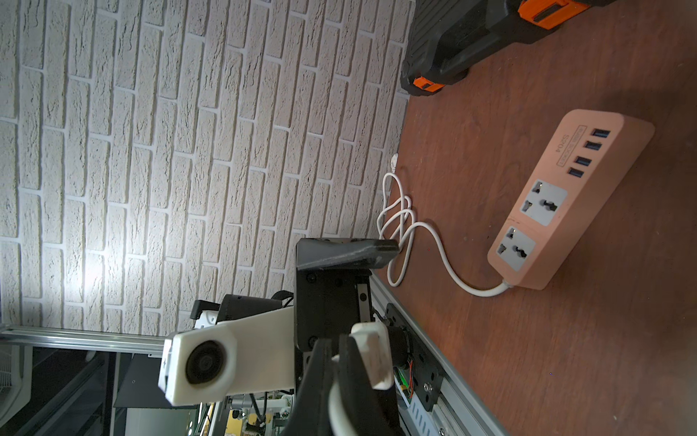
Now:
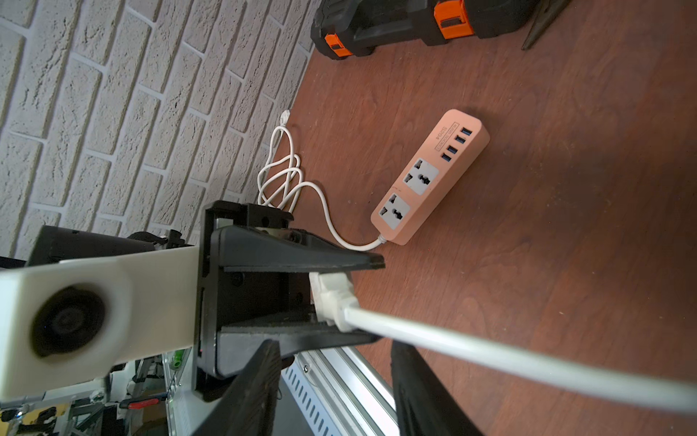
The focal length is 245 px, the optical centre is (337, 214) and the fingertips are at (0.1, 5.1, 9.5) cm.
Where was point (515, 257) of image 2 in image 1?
out of view
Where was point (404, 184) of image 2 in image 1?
[522, 214]
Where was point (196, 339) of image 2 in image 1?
[296, 380]
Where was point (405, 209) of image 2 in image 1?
[529, 245]
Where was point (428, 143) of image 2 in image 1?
[546, 159]
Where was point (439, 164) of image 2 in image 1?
[567, 183]
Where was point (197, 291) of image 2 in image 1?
[294, 344]
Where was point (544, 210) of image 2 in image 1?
out of view
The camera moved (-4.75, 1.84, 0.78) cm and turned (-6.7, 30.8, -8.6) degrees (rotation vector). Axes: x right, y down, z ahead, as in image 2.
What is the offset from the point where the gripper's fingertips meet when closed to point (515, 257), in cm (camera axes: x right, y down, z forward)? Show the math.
Same point in image 1: out of view, so can't triangulate
Depth by eye ≈ 23.5 cm
Right of the camera ≈ 17.1 cm
Down from the camera ≈ 3.8 cm
Offset = (right, down, depth) − fingertips = (17.1, 3.8, 23.5) − (0.1, 5.1, 9.5) = (17.0, -1.3, 14.0) cm
Between the fingers? no
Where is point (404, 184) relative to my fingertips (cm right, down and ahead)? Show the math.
Same point in image 1: (522, 214)
Lens distortion: small
Without the rotation = (522, 214) rotated by (6.7, -30.8, 8.6) degrees = (365, 201)
Disparity in x = 365 − 404 = -39 px
Pixels from centre = 365 − 337 = 28 px
Depth = (focal length × move right − pixels from centre × move ahead) ÷ disparity = (245 × (-4.75) − 28 × 0.78) ÷ (-39) = (-1163.75 − 21.84) ÷ (-39) = -1185.59 ÷ (-39) = 30.4 cm
Right of the camera ≈ 8.3 cm
Down from the camera ≈ -3.5 cm
Offset = (right, down, depth) − fingertips = (8.3, -3.5, 30.4) − (0.1, 5.1, 9.5) = (8.2, -8.6, 20.9) cm
Between the fingers? no
